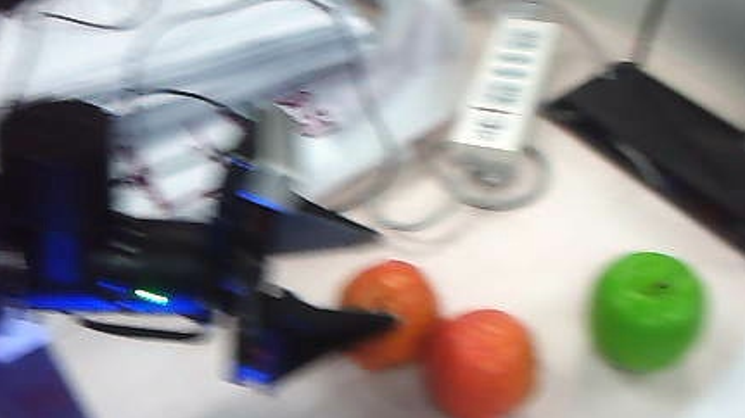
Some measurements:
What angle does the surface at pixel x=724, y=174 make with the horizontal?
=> 1°.
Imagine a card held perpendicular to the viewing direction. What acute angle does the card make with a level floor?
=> 44°.
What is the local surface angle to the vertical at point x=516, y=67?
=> 87°.
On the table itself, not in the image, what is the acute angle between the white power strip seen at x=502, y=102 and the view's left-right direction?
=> 72°.
